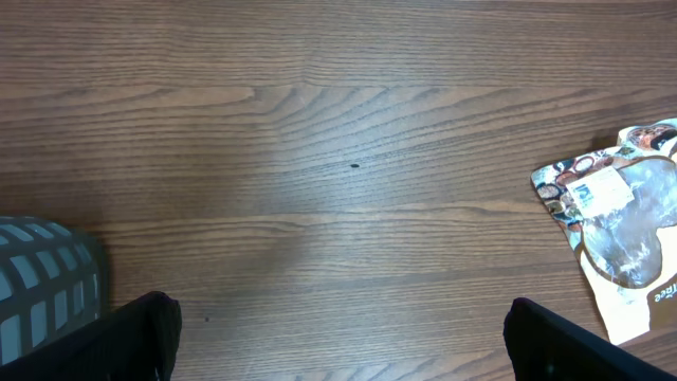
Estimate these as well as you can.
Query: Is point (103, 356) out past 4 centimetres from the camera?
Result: yes
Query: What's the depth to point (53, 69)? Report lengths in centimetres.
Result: 30.1 centimetres
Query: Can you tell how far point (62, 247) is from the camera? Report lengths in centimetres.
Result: 25.0 centimetres
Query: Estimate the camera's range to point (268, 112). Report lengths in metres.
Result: 0.330 metres
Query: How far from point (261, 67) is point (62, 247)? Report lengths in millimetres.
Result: 220 millimetres
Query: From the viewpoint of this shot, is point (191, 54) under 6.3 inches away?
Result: no
